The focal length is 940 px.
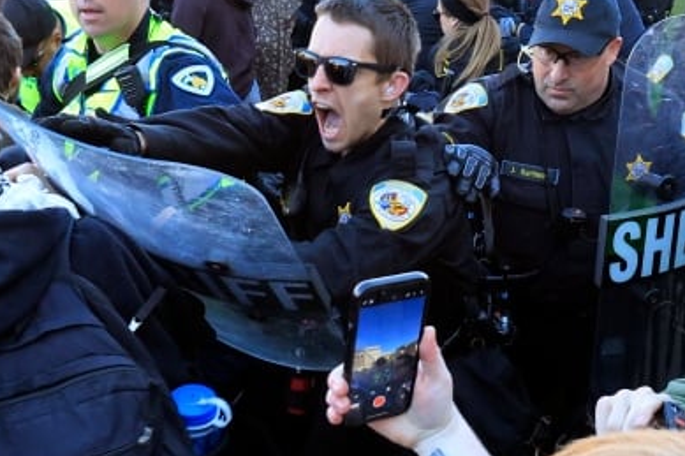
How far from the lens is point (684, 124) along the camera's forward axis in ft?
8.68

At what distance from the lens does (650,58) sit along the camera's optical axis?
2.57 metres

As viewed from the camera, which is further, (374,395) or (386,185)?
(386,185)

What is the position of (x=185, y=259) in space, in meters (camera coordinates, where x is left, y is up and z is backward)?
(0.35, -0.07, -2.14)

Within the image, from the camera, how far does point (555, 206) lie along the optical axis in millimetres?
3028

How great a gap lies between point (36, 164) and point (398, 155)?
941mm

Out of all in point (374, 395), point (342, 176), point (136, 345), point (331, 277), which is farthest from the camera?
point (342, 176)

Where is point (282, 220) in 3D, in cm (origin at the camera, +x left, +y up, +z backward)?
(18, 2, -291)

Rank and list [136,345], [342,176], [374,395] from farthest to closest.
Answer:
1. [342,176]
2. [136,345]
3. [374,395]

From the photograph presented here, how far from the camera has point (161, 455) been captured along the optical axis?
1761 mm

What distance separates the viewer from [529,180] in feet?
9.98

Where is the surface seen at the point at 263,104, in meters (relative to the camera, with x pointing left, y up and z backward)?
(0.25, 0.38, -2.96)

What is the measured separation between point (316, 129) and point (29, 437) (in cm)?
146

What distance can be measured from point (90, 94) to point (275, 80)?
2.93 metres

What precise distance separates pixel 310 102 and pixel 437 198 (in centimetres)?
57

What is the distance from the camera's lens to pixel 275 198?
10.0 feet

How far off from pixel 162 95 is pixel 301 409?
1178mm

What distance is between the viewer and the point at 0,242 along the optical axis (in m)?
1.76

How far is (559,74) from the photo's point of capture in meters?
3.05

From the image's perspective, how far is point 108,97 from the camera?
3354mm

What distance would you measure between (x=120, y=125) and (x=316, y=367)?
0.83m

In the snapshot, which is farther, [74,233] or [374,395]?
[74,233]

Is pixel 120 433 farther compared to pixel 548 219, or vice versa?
pixel 548 219
